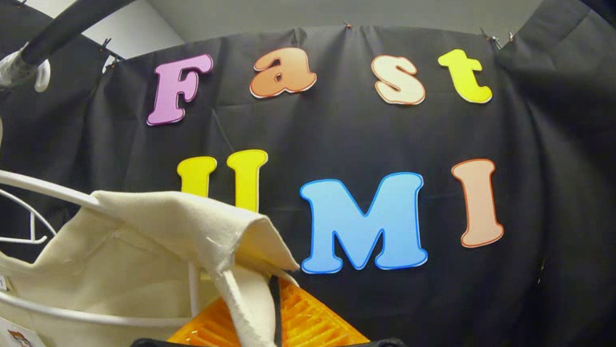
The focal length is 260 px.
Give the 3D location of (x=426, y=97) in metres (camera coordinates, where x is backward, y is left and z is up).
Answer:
(-0.731, -0.390, 0.270)

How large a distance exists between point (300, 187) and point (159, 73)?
75.4 cm

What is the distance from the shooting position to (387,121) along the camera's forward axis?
0.709 metres

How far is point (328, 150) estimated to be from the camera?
690 millimetres

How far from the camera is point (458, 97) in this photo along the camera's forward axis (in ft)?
2.384

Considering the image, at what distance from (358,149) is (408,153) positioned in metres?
0.145

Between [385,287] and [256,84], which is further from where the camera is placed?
[256,84]

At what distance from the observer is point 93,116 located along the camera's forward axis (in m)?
0.754

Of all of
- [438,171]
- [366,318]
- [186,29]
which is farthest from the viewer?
[186,29]

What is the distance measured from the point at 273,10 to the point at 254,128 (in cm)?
207.0

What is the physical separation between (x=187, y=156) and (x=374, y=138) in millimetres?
550

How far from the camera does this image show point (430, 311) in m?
0.541

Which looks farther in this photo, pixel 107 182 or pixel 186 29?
pixel 186 29

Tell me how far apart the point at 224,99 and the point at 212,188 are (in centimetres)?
33.1

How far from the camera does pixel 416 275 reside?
577 millimetres

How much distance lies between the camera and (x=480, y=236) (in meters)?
0.597

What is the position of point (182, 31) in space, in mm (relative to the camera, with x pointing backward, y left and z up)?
(-2241, 1369, 1844)

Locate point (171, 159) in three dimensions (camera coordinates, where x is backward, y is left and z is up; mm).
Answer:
(-710, 418, 47)

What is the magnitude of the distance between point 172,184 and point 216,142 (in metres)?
0.199

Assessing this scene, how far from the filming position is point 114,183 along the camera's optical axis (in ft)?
2.275

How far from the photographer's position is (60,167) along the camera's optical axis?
2.053ft

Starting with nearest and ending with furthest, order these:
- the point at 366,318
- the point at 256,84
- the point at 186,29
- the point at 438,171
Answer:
1. the point at 366,318
2. the point at 438,171
3. the point at 256,84
4. the point at 186,29

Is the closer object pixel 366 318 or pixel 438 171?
pixel 366 318
